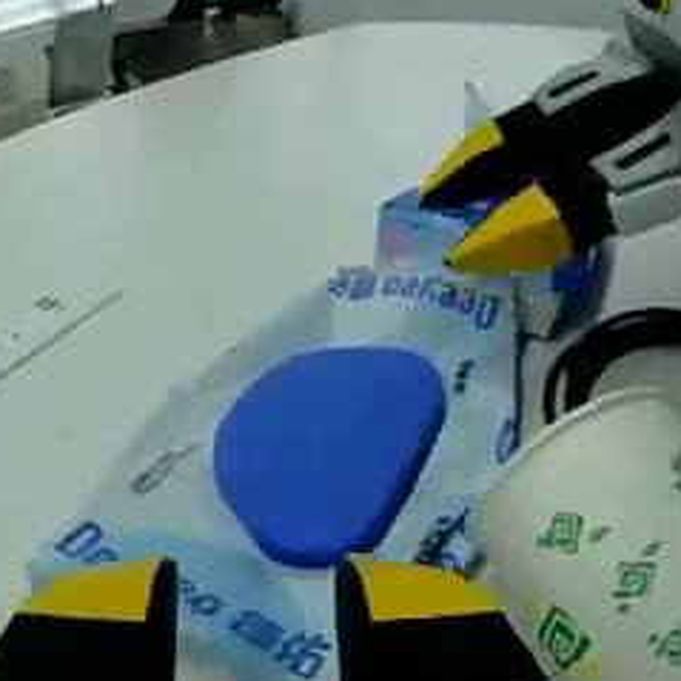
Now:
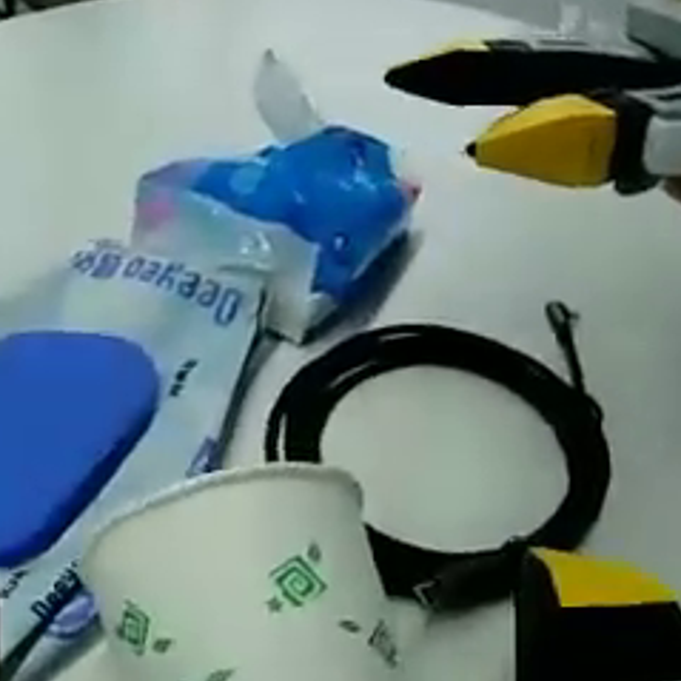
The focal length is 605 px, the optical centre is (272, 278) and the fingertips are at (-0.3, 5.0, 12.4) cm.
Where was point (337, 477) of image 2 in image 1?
[679, 403]
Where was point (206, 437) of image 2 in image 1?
[505, 420]
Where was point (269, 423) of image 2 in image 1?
[544, 406]
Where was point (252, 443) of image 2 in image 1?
[534, 423]
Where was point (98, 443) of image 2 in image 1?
[403, 441]
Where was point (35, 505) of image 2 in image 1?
[369, 500]
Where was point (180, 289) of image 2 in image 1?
[441, 300]
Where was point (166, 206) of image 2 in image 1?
[408, 229]
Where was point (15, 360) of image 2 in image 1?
[303, 378]
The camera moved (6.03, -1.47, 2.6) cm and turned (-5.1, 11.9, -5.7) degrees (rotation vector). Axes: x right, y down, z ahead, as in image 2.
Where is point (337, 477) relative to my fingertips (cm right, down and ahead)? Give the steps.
Same point in image 1: (679, 403)
Lens distortion: too large to triangulate
Estimated depth ≈ 13.2 cm
Right of the camera ≈ 1.5 cm
Down from the camera ≈ 4.5 cm
From the fingertips = (right, down, depth) - fingertips = (1.5, 4.5, 13.2) - (-0.3, 5.0, 12.4) = (1.8, -0.5, 0.8) cm
Would the fingertips close on that exact spot? maybe
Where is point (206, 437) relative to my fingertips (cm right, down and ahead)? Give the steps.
Same point in image 1: (505, 420)
Lens distortion: too large to triangulate
Estimated depth ≈ 20.6 cm
Right of the camera = (x - centre x) · depth / focal length = (206 - 272) · 20.6 / 605 = -2.2 cm
Down from the camera = (y - centre y) · depth / focal length = (437 - 278) · 20.6 / 605 = 5.4 cm
From the fingertips = (right, down, depth) - fingertips = (-2.2, 5.4, 20.6) - (-0.3, 5.0, 12.4) = (-1.9, 0.4, 8.2) cm
Would the fingertips close on that exact spot? no
